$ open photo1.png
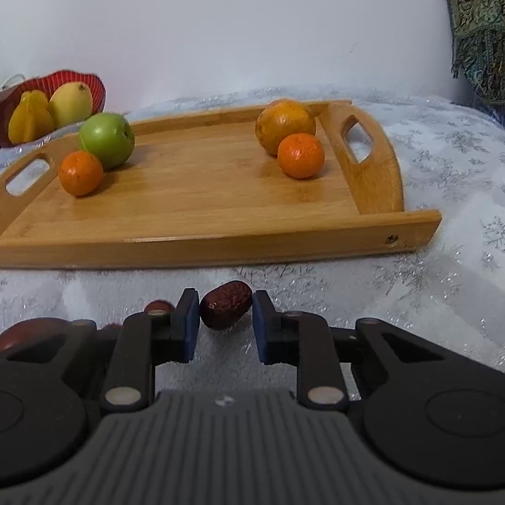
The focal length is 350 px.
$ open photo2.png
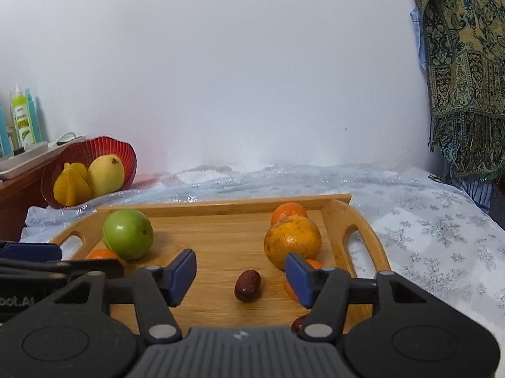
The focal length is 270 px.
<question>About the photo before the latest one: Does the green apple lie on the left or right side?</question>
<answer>left</answer>
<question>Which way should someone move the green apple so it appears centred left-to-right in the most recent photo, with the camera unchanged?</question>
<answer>right</answer>
